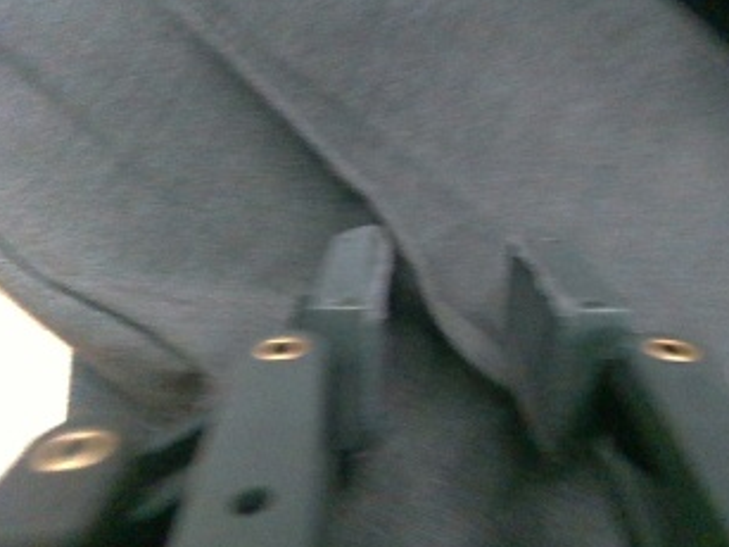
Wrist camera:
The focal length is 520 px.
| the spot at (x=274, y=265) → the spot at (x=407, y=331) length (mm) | 34 |
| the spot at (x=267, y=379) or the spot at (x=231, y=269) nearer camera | spot at (x=267, y=379) |
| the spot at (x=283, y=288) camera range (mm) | 118 |
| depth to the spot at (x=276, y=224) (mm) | 125 |
